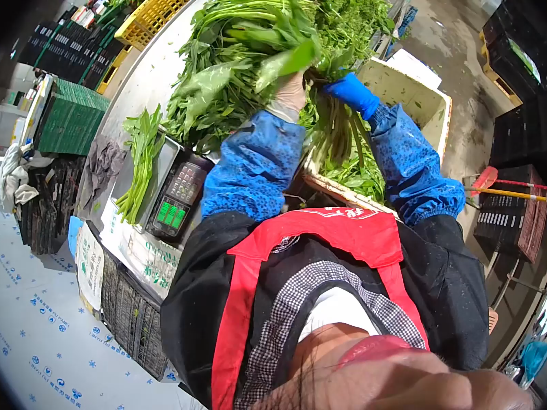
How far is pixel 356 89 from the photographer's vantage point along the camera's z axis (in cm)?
29.7

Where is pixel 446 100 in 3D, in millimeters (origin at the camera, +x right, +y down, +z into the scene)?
(672, -427, 534)

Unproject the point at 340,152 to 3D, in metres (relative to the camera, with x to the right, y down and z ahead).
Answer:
(0.150, -0.120, 0.448)

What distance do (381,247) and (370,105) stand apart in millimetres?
227

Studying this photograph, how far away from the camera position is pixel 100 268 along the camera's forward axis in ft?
2.53

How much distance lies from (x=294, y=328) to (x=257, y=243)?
129 mm

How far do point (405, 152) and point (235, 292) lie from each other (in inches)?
11.99

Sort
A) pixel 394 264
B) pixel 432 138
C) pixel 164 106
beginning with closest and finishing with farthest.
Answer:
pixel 394 264
pixel 432 138
pixel 164 106

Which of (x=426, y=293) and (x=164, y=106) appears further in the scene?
(x=164, y=106)

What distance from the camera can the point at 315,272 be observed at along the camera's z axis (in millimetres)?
176

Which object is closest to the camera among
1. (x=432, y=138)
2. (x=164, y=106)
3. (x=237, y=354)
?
(x=237, y=354)

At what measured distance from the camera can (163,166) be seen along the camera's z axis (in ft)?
1.98

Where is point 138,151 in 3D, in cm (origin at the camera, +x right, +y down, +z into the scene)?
(-44.1, -17.7, 56.5)

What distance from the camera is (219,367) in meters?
0.13

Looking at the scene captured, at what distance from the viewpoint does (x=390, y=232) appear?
23.0cm

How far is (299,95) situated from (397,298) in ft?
1.02

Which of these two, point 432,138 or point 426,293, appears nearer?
point 426,293

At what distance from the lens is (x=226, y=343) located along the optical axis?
0.15 meters

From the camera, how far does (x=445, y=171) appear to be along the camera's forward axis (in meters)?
1.14

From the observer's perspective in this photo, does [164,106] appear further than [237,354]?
Yes

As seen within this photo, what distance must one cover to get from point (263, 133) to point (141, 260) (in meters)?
0.80

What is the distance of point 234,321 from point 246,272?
55 mm

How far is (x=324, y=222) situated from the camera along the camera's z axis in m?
0.28
